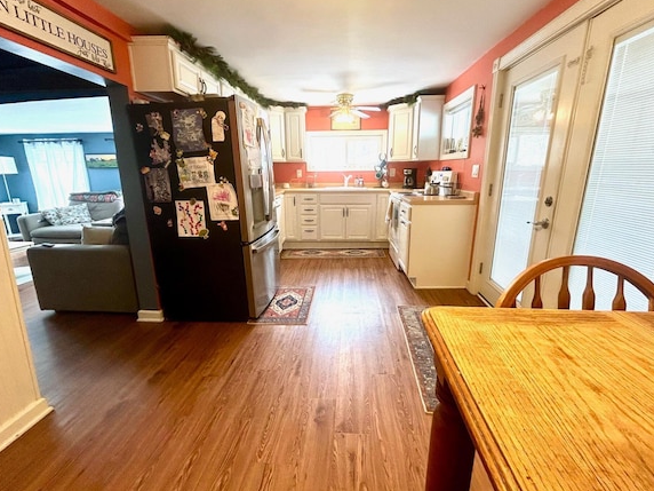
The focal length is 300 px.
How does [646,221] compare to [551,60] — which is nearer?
[646,221]

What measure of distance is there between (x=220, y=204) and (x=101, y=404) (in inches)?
54.0

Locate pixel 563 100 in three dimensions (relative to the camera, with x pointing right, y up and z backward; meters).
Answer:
(1.39, 0.86, -1.72)

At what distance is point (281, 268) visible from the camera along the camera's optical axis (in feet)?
12.4

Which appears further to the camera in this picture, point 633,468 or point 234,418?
point 234,418

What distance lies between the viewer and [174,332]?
2.34 meters

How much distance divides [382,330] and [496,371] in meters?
1.83

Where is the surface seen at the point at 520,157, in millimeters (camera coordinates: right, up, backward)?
(1431, 651, -2164)

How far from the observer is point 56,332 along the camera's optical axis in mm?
2376

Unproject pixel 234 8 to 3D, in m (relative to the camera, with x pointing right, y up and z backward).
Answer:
(-0.58, 1.50, -1.86)

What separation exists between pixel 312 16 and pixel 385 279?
2.47m

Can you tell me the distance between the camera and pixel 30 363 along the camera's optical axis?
1527 mm

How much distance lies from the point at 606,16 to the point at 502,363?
1890mm

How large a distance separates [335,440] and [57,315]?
2712mm

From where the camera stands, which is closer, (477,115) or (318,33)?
(318,33)

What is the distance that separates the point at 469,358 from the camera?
59 cm

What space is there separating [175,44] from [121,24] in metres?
0.32

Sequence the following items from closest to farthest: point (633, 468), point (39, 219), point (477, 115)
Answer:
point (633, 468) → point (477, 115) → point (39, 219)

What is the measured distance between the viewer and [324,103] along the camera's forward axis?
4.47 m

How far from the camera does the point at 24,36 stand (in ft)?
4.63

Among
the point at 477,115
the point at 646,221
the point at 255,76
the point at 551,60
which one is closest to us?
the point at 646,221

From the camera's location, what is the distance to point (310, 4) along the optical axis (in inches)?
71.0

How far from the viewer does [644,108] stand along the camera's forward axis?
1273 millimetres
